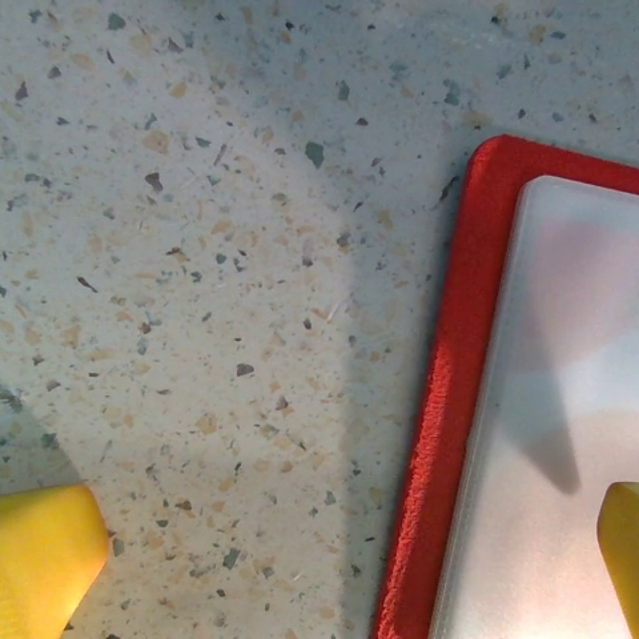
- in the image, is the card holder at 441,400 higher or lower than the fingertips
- higher
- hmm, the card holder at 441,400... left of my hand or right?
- right
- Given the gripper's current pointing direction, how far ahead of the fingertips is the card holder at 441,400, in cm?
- about 1.2 centimeters
